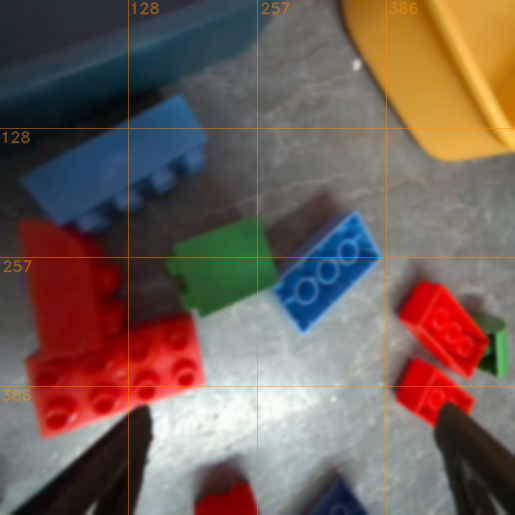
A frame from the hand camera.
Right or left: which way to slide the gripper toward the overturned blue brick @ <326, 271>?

right

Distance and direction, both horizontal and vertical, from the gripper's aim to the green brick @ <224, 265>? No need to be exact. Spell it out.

left: three centimetres, up: three centimetres

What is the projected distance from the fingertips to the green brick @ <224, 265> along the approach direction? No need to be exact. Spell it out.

five centimetres

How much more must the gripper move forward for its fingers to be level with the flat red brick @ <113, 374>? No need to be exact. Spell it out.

three centimetres

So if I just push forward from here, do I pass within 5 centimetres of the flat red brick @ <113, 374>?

no

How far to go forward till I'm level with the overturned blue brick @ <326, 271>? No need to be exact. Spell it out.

eight centimetres

